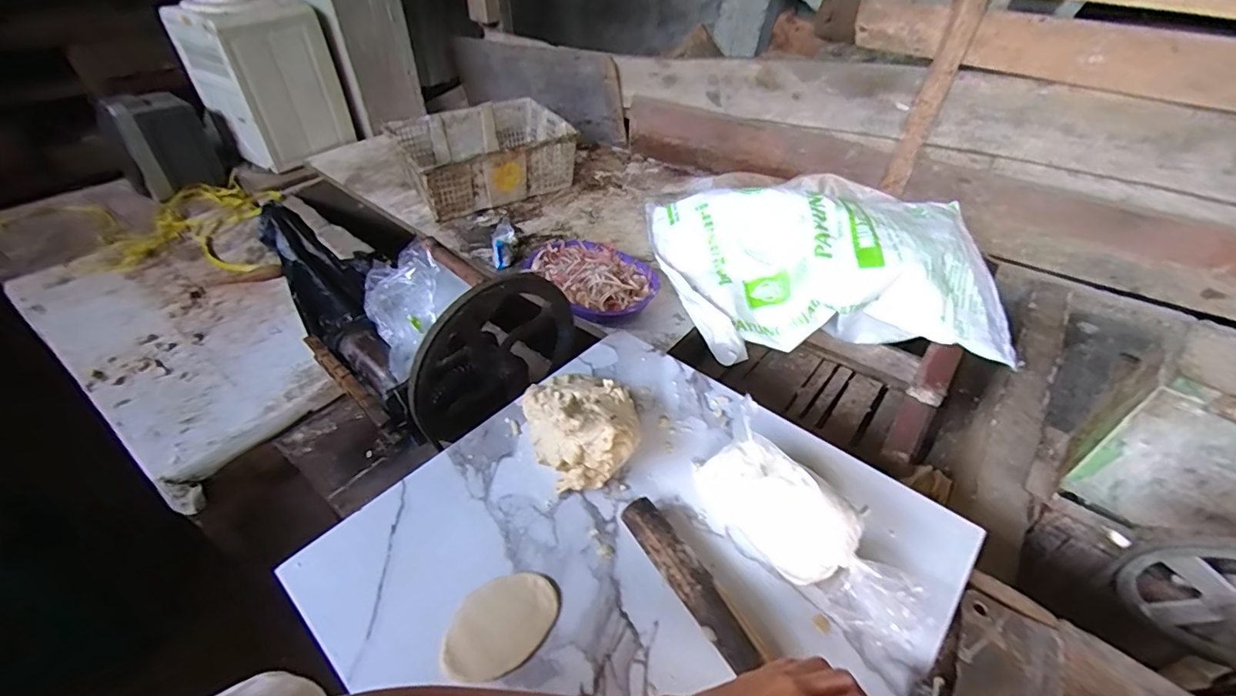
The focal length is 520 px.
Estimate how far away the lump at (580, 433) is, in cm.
59.0
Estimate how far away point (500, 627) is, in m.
0.455
